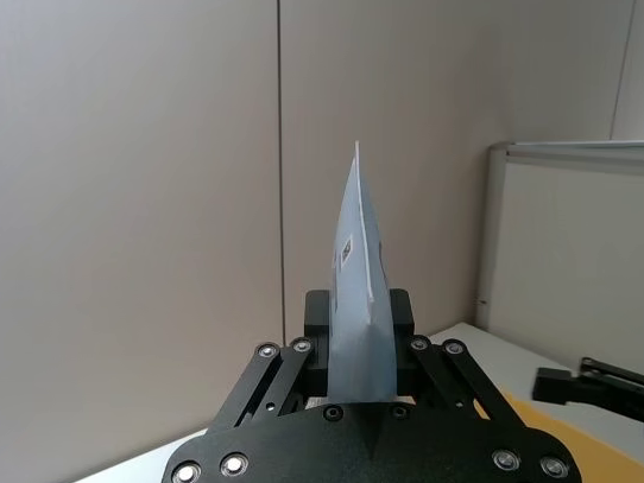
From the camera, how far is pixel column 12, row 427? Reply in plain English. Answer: 472mm.
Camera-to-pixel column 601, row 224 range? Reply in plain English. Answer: It's 709mm away.
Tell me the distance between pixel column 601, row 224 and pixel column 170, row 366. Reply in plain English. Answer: About 661mm apart.
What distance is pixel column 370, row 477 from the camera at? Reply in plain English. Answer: Roughly 107mm from the viewpoint.
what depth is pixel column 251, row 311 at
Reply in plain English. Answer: Roughly 641mm from the viewpoint.
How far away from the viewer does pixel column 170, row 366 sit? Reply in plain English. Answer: It's about 577mm away.
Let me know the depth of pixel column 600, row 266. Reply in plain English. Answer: 724mm from the camera.
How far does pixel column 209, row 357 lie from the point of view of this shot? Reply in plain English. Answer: 614mm, roughly.
